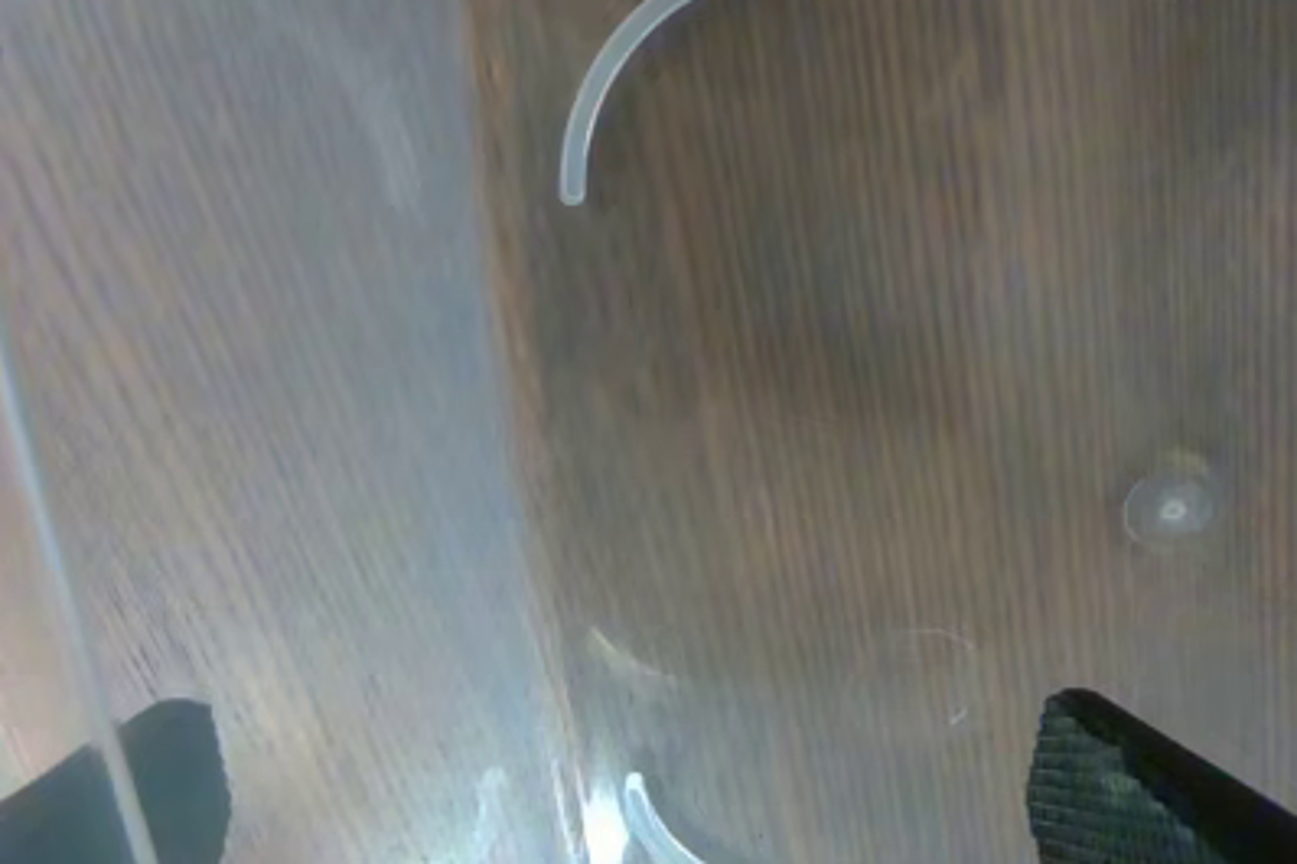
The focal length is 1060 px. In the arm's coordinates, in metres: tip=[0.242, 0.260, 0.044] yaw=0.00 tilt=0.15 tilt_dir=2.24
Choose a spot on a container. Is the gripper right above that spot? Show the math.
Container: at (239, 278)
Going straight down, the gripper lands at: (666, 484)
Gap right in the picture ≈ -0.058 m
Gap up in the picture ≈ 0.028 m
Picture right, in the arm's axes = (cos(yaw), sin(yaw)) = (cos(0.00), sin(0.00)) = (1.000, 0.000)
Picture up, in the arm's axes = (-sin(yaw), cos(yaw)) = (0.000, 1.000)
Move = gap right * picture right + gap up * picture up = -0.058 * (1.000, 0.000) + 0.028 * (0.000, 1.000) = (-0.058, 0.028) m
New position = tip + move = (0.242, 0.260) + (-0.058, 0.028) = (0.184, 0.288) m
Distance to move = sqrt((-0.058)^2 + 0.028^2) = 0.064 m
Lined up (within 0.02 m)? 0.064 >= 0.02, so no
